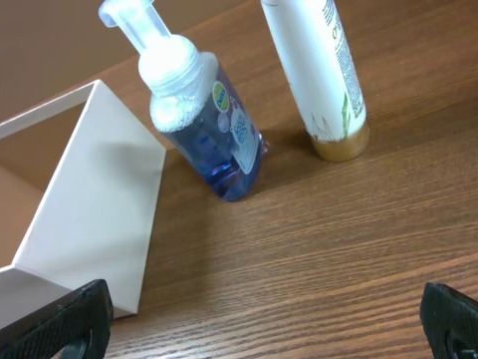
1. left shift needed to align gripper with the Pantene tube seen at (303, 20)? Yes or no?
no
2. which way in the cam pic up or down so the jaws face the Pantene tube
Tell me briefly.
Nudge it up.
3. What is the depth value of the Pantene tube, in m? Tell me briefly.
I'd estimate 0.182 m.
